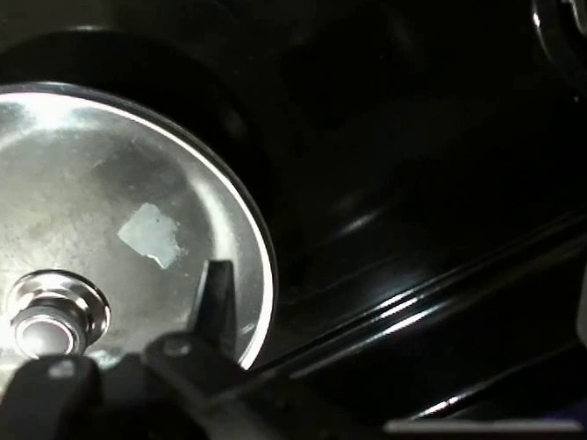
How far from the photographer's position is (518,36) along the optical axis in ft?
1.427

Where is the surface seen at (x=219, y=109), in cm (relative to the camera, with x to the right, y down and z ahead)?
(-5.1, -7.7, 44.8)

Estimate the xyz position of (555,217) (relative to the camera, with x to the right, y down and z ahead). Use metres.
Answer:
(0.206, -0.002, 0.506)

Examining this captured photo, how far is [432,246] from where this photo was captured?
20.19 inches

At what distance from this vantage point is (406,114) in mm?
457

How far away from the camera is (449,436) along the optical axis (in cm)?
9.6

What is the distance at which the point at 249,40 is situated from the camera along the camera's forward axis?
42.7 centimetres

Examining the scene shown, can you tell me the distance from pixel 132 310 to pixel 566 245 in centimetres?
33.9

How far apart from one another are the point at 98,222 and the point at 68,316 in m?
0.097

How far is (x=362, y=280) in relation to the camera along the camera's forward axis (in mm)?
524

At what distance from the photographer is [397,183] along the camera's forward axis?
0.483 meters

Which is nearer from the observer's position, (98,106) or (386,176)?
(98,106)

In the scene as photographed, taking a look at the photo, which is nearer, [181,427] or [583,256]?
[181,427]

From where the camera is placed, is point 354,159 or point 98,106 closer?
point 98,106

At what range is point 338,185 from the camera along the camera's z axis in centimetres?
48.1

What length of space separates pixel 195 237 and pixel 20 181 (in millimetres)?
123

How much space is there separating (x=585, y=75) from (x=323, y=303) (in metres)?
0.260

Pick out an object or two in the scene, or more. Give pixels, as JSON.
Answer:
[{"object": "glass lid", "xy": [78, 169]}]
